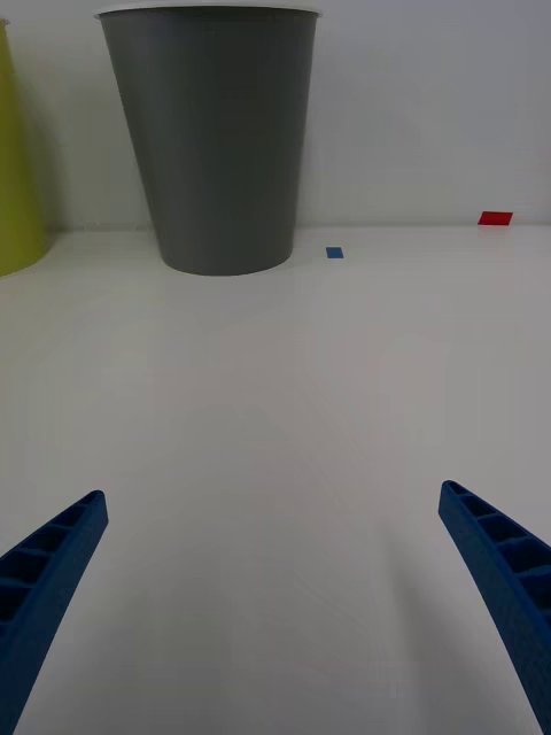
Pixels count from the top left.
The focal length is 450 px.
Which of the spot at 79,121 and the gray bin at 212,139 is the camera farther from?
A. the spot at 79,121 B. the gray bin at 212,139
A
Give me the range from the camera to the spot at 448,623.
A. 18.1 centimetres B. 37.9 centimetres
A
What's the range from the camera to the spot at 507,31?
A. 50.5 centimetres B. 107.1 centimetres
A
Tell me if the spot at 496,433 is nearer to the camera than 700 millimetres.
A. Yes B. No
A
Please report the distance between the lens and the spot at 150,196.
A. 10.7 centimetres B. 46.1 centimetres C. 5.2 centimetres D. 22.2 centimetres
B
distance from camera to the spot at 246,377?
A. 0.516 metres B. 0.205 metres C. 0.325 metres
C
